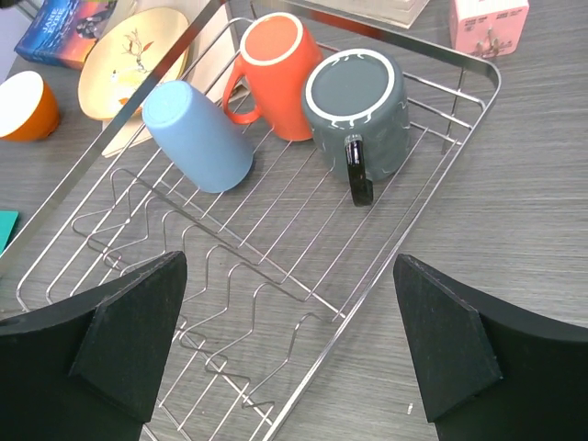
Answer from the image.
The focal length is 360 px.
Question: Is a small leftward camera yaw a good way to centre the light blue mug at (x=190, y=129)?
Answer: yes

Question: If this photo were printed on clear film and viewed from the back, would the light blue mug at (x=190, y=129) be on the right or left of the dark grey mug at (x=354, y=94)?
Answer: right

